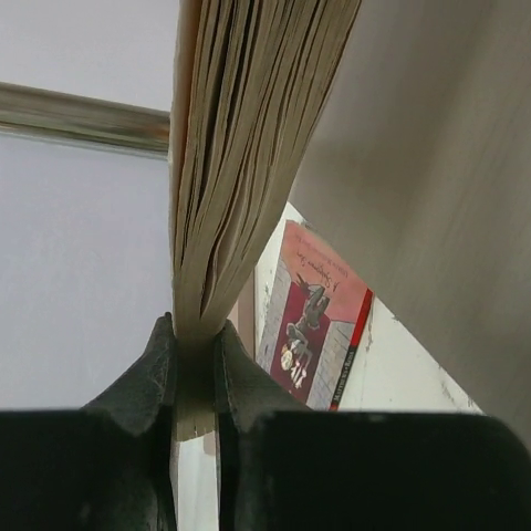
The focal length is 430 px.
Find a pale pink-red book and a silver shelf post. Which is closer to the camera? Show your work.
Pale pink-red book: at (313, 315), depth: about 32.7 cm
Silver shelf post: at (10, 105), depth: about 22.5 cm
Comparison: 22.5 < 32.7
Answer: silver shelf post
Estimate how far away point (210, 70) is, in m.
0.087
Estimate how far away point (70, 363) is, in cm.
84.5
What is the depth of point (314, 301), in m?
0.327
